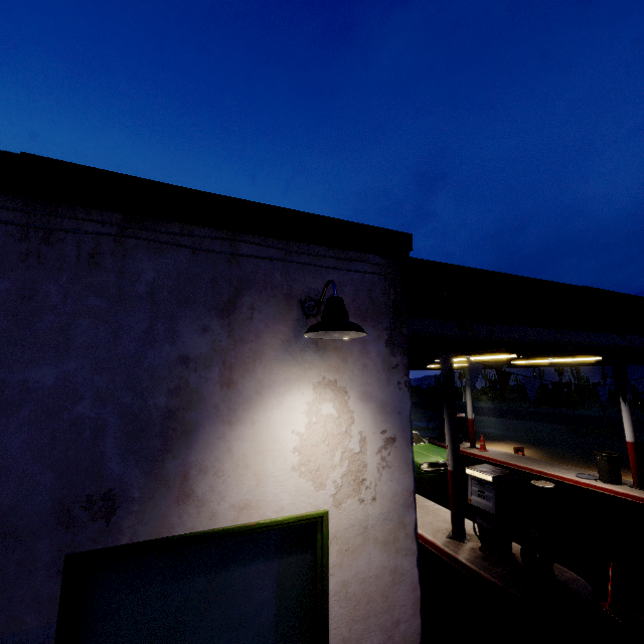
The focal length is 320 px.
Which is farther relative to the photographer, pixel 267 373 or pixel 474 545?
pixel 474 545

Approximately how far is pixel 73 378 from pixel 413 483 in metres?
2.84

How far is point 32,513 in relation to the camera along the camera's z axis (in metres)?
1.93

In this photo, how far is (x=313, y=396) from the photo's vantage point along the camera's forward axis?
8.96 feet

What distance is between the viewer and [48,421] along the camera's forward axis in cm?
203

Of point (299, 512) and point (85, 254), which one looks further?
point (299, 512)

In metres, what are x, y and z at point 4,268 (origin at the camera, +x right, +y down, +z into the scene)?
(-2.04, -0.35, 2.06)

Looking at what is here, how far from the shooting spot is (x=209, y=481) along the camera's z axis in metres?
2.33

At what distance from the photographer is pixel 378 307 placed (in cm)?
313

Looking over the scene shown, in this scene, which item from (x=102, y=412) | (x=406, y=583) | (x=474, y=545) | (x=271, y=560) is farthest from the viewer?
(x=474, y=545)

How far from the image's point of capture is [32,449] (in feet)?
6.49

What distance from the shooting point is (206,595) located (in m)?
2.26

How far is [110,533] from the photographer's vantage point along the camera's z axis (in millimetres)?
2061

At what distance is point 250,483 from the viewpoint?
243 centimetres

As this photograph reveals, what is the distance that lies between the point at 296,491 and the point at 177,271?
196 cm

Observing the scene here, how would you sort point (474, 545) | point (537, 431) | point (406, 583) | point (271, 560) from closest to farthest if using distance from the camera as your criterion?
point (271, 560) < point (406, 583) < point (474, 545) < point (537, 431)

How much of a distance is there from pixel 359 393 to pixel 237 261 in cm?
157

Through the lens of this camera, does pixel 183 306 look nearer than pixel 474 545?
Yes

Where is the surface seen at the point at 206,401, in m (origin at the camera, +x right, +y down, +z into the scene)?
(-0.86, 0.60, 2.40)

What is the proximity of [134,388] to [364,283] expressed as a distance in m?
2.10

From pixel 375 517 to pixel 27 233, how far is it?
3380mm

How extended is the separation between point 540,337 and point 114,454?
4542 mm

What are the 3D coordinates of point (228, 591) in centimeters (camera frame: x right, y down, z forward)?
(-67, 193, 231)
